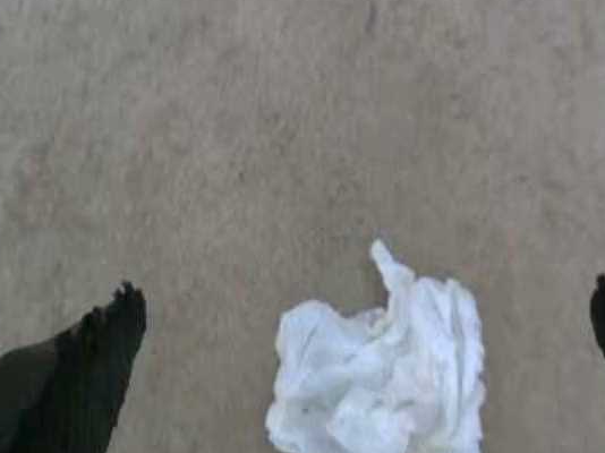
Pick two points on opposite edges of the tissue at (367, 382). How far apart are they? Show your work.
Actual size ≈ 11.1 cm
Opposite edges: (268, 408), (484, 352)
Size in pixels = √((484 - 268)² + (408 - 352)²) = 223 px
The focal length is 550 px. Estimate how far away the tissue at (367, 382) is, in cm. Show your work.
Distance = focal length · actual size / size in pixels = 550 · 11.1 / 223 = 27.4 cm
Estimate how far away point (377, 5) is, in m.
0.358
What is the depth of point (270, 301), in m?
0.307
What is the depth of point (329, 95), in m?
0.341
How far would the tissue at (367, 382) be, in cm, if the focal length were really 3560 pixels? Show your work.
Distance = focal length · actual size / size in pixels = 3560 · 11.1 / 223 = 177.2 cm
